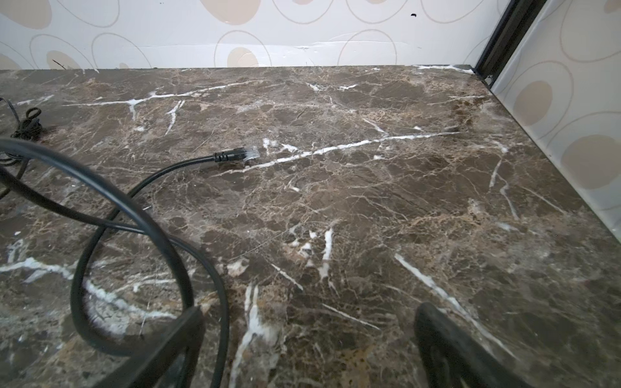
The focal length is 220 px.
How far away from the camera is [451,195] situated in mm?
203

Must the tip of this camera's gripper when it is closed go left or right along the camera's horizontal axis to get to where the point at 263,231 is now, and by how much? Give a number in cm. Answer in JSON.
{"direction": "left", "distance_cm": 3.9}

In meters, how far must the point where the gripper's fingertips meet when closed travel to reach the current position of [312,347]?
0.061

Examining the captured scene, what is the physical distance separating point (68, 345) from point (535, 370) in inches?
11.49

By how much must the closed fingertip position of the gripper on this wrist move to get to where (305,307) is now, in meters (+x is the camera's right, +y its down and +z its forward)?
(-0.003, 0.025, 0.057)

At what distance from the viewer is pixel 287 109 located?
288mm

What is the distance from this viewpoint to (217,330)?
0.473 feet

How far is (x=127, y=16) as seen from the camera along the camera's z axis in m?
0.350

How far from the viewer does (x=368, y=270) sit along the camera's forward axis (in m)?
0.165

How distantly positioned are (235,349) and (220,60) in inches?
16.65

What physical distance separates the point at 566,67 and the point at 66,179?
0.592m

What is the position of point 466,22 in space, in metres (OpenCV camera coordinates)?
(0.244, -0.249, 0.340)

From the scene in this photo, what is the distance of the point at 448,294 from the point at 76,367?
246 millimetres

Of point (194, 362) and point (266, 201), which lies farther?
point (266, 201)

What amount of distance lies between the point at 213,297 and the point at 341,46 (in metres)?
0.394

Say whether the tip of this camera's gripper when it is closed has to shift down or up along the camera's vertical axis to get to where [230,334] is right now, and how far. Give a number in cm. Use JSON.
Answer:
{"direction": "down", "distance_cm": 3.7}

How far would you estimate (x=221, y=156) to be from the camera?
0.227m

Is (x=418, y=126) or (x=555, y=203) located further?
(x=418, y=126)

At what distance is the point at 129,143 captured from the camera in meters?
0.256

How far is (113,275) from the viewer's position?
16.7cm

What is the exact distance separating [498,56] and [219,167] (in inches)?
17.78

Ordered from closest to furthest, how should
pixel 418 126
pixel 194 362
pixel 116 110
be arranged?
1. pixel 194 362
2. pixel 418 126
3. pixel 116 110

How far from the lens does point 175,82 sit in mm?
334

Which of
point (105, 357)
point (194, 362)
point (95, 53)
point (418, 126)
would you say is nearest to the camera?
point (194, 362)

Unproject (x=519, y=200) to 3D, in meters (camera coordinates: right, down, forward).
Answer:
(0.190, 0.007, 0.198)

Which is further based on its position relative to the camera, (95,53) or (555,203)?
(95,53)

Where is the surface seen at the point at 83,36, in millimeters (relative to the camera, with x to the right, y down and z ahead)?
(-388, -249, 372)
